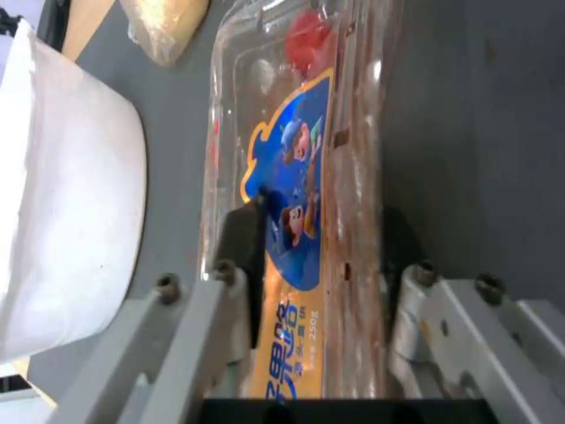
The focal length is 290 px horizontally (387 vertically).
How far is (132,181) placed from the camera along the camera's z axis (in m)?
0.25

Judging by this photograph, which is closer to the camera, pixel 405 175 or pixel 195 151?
pixel 405 175

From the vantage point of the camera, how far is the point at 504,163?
99 millimetres

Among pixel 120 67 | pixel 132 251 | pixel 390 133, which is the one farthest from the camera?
pixel 120 67

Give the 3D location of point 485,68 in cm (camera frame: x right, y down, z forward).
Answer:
(7.5, -4.0, 10.6)

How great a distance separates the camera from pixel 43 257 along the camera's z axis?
18.8cm

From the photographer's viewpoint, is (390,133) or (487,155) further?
(390,133)

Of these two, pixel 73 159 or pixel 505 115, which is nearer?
pixel 505 115

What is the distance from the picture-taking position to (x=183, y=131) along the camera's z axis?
23.8 cm

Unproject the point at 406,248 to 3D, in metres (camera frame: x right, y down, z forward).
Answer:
(0.041, 0.009, 0.094)

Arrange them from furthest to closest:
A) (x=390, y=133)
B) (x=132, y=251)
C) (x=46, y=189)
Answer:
(x=132, y=251) > (x=46, y=189) > (x=390, y=133)

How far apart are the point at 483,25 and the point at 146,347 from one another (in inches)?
5.46

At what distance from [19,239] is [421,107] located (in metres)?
0.23

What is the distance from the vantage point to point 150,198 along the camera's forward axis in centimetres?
26.1

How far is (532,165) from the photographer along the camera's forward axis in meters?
0.09

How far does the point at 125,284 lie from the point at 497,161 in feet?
0.89

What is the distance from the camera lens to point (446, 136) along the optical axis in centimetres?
11.2

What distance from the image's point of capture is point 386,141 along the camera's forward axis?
0.413ft

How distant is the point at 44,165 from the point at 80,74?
0.09 m

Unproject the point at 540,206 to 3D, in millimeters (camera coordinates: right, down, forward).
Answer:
(83, -2, 92)

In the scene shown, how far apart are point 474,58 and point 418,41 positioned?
23 millimetres

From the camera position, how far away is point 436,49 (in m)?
0.12

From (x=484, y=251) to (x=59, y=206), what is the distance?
24.1 centimetres
